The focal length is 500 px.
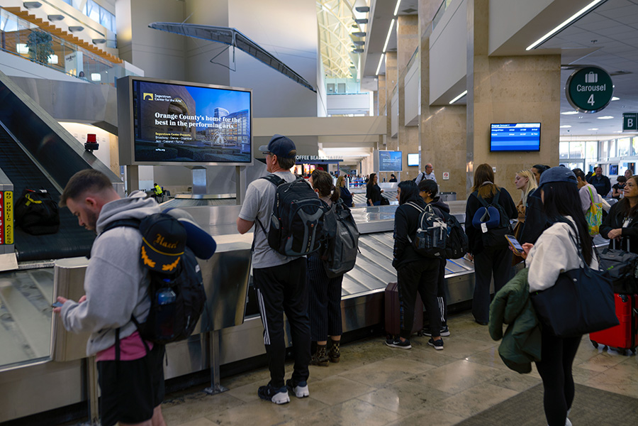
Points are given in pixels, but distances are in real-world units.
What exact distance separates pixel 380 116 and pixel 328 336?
2997cm

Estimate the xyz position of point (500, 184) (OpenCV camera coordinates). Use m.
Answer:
(4.35, -0.67, 11.86)

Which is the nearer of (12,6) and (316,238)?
(316,238)

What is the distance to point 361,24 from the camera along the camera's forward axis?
35.3m

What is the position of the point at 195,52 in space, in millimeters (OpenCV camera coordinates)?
(-8382, -10880, 33562)

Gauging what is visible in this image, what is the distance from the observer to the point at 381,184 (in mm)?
26625

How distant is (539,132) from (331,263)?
30.1 ft

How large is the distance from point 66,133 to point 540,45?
374 inches

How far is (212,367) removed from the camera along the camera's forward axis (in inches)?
144

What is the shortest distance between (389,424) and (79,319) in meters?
2.10

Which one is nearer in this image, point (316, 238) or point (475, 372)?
point (316, 238)

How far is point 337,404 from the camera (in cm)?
344

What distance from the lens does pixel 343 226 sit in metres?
4.21

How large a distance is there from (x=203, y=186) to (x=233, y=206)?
5.94ft

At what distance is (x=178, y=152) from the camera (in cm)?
860

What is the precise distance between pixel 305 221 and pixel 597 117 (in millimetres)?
27932

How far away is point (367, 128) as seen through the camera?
105 ft

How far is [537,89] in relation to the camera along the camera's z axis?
11516 millimetres

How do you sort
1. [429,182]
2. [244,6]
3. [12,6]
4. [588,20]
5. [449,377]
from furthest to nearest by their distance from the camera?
1. [244,6]
2. [12,6]
3. [588,20]
4. [429,182]
5. [449,377]

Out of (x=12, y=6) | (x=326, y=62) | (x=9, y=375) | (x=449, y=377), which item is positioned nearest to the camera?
(x=9, y=375)

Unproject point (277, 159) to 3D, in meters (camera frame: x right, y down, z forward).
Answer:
(-0.30, -0.38, 3.54)

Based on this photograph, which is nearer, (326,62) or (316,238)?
(316,238)

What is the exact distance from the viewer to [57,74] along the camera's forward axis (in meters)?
20.5
